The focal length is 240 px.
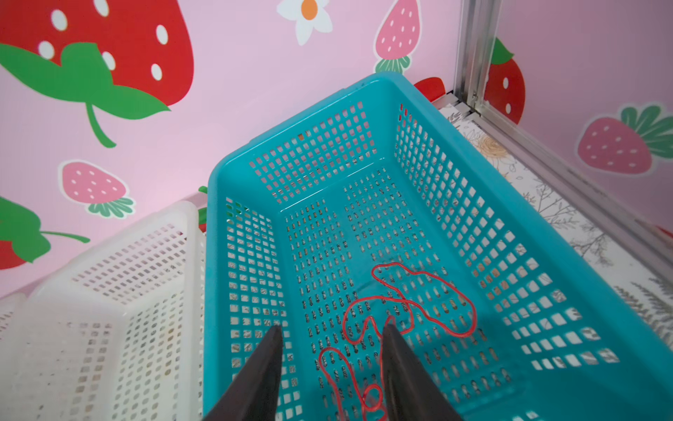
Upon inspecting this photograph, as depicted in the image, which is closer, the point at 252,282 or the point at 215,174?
the point at 252,282

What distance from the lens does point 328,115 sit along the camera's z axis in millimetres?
297

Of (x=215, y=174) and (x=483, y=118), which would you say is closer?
(x=215, y=174)

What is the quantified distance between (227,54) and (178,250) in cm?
24.8

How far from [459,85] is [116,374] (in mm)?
648

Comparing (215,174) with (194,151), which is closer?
(215,174)

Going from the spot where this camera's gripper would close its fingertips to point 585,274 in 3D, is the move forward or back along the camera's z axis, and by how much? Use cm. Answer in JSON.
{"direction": "forward", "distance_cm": 3.9}

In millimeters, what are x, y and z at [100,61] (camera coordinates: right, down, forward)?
(-227, -131, 230)

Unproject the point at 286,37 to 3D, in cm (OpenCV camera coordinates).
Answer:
(-5.2, -17.7, 26.8)

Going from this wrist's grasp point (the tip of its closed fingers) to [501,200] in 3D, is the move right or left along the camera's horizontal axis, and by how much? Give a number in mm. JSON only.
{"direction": "right", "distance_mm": 121}

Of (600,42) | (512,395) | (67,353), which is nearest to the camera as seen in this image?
(512,395)

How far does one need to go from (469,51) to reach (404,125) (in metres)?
0.172

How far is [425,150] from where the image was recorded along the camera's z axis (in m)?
0.249

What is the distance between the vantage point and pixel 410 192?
306 millimetres

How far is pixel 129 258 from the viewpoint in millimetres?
321

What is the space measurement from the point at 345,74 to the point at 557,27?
0.747ft

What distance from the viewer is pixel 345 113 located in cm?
30.1

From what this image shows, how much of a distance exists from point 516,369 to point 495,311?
0.042 meters

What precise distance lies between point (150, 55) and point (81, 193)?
0.210 m

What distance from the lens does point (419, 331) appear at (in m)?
0.233

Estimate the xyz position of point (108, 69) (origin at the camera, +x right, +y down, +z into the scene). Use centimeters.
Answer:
(-22.6, -12.7, 23.7)

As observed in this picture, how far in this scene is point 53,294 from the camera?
1.030ft

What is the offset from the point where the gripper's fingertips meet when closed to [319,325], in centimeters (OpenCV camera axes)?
(-1.4, 7.8, 17.3)

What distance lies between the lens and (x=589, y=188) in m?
0.280

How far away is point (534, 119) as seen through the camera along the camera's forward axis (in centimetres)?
32.2

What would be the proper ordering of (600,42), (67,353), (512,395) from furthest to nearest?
(67,353) > (600,42) > (512,395)

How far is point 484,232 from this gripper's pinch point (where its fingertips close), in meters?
0.164
